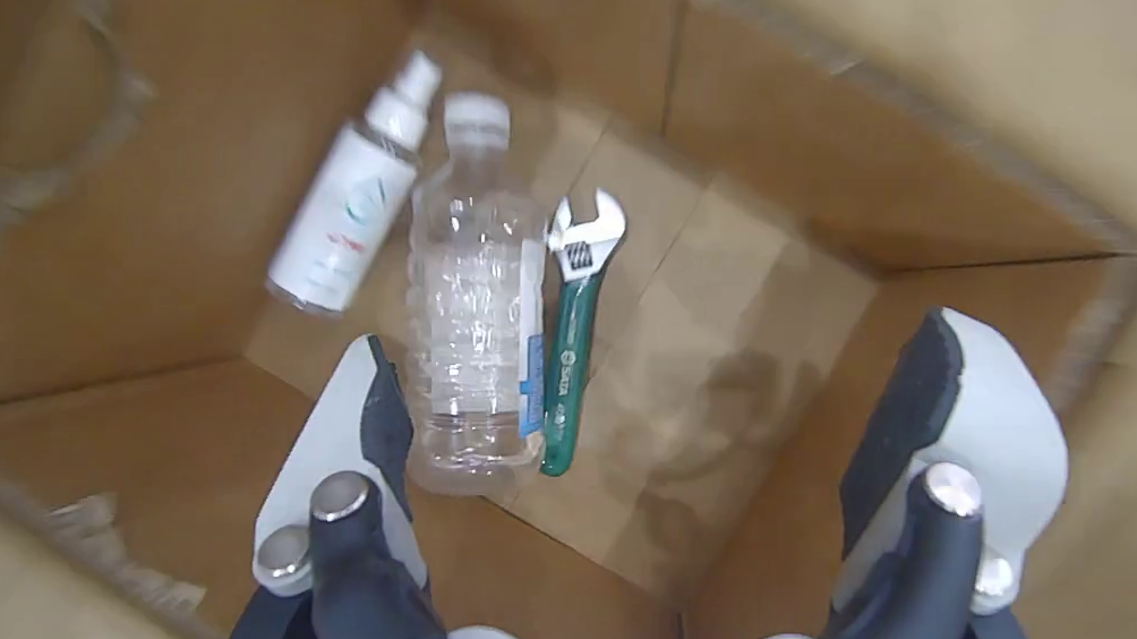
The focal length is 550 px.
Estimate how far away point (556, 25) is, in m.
0.211
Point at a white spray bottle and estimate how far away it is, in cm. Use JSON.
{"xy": [362, 185], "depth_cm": 25.6}
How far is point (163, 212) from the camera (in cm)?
19.9
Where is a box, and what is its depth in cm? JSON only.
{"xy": [886, 35], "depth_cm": 12.4}
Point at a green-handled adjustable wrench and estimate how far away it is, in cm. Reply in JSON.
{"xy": [583, 247], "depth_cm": 28.1}
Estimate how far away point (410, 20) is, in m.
0.272
